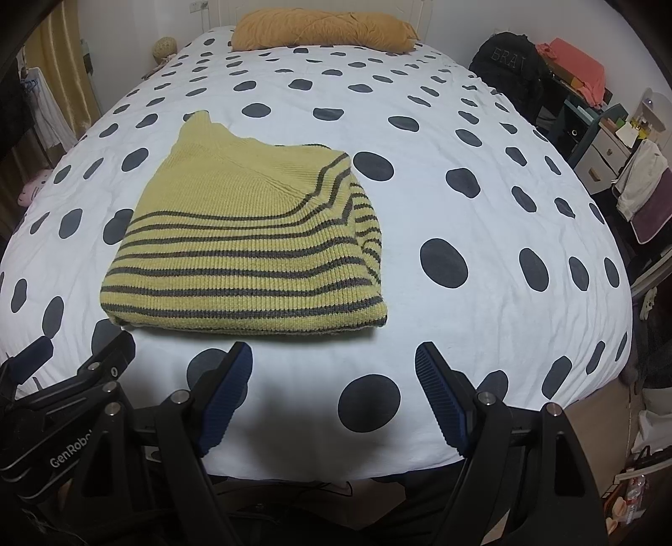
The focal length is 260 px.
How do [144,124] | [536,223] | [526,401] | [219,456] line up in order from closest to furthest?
[219,456], [526,401], [536,223], [144,124]

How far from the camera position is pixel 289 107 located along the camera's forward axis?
422mm

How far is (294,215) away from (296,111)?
32.4cm

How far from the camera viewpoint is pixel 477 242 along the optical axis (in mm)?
286

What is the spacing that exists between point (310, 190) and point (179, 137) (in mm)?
253

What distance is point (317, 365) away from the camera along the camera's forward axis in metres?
0.214

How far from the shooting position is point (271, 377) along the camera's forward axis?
206mm

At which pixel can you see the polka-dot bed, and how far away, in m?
[482,219], 0.308 m

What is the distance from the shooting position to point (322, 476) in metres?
0.192

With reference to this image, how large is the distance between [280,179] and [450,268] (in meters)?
0.202

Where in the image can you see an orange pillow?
(323, 30)

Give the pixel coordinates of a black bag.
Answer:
[506,63]

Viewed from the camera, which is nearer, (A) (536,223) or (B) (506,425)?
(B) (506,425)

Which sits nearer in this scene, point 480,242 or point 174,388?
point 174,388

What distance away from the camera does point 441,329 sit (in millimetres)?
233

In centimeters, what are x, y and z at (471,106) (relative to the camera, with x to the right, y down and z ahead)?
(40.0, -49.5, 55.9)

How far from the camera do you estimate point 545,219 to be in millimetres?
334

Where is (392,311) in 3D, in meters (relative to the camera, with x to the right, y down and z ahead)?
(0.055, 0.033, 0.237)

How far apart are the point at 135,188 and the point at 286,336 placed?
0.334m

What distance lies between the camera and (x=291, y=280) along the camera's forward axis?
7.34 inches
